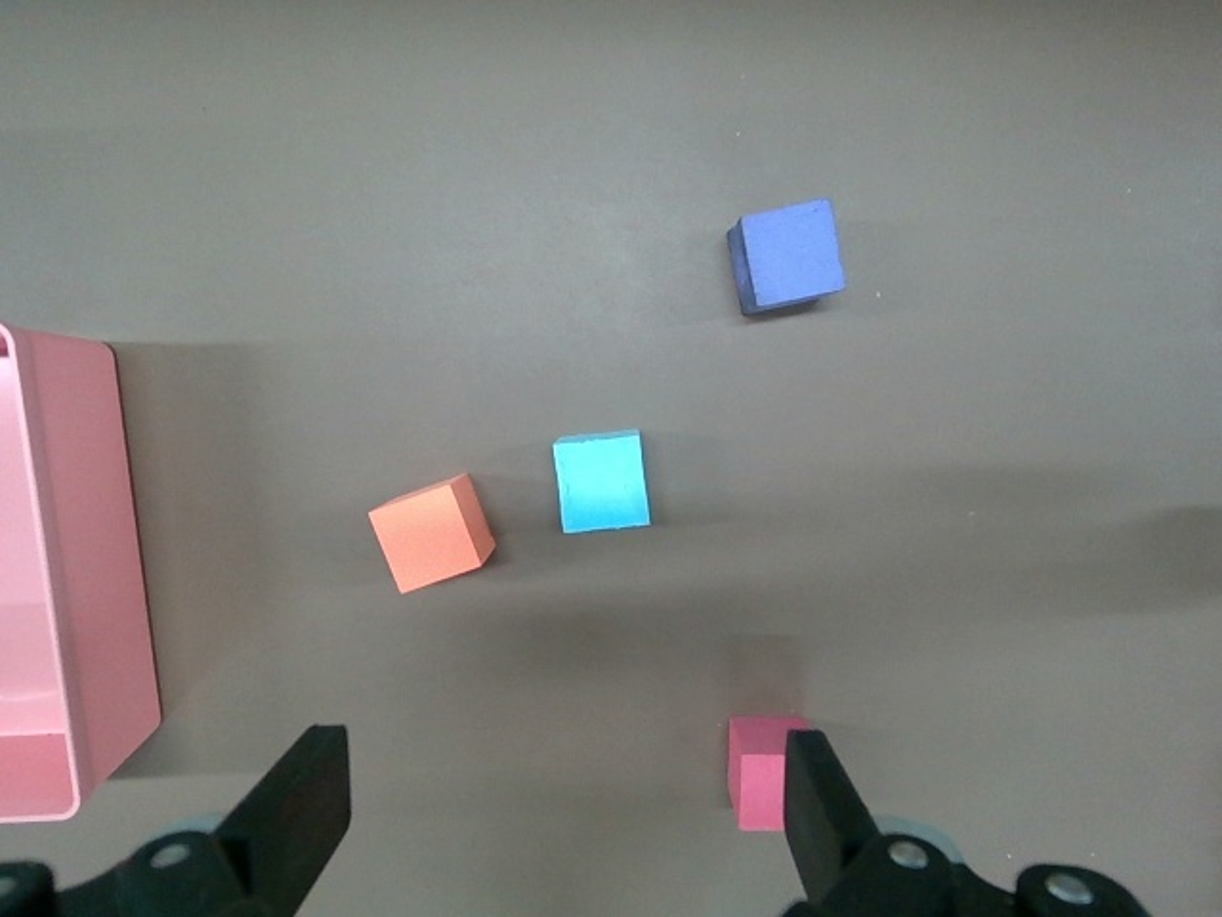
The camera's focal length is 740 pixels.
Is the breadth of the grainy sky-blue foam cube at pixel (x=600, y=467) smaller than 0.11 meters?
Yes
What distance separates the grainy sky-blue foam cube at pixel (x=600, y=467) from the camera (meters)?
0.489 meters
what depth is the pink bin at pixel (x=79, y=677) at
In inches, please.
18.7 inches
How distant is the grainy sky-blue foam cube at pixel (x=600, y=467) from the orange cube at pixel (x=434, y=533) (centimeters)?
11.9 centimeters
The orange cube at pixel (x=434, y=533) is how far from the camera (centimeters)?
49.3 centimeters
